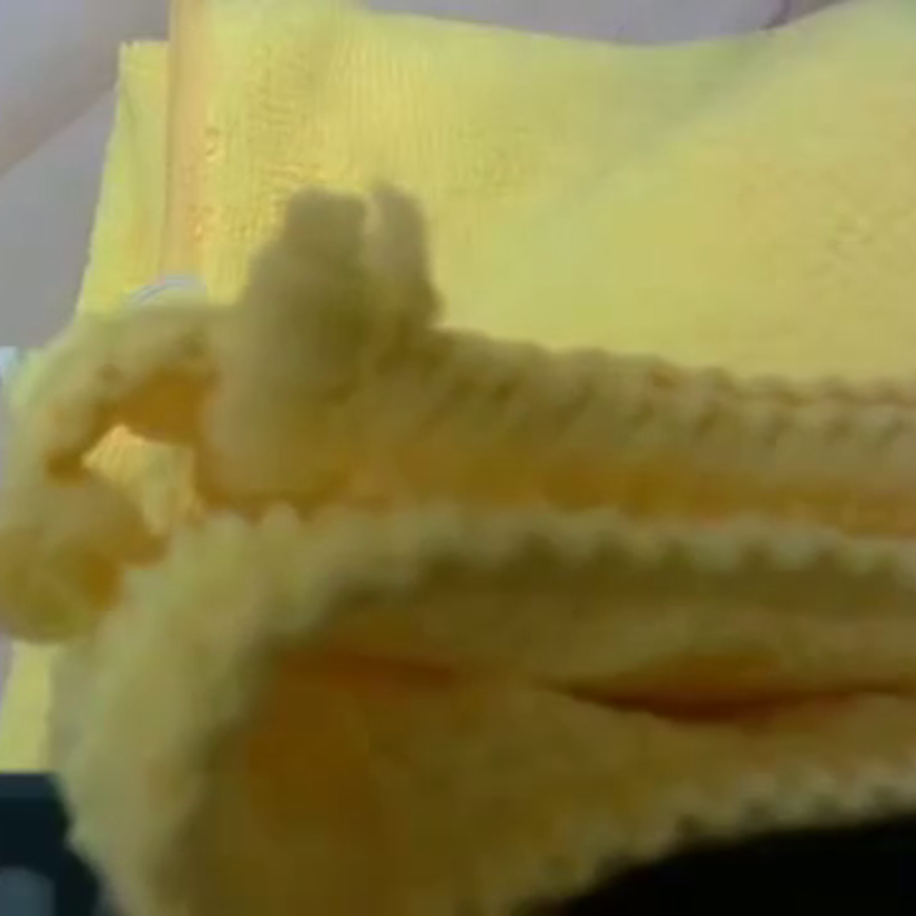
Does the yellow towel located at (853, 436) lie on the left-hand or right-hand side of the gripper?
right
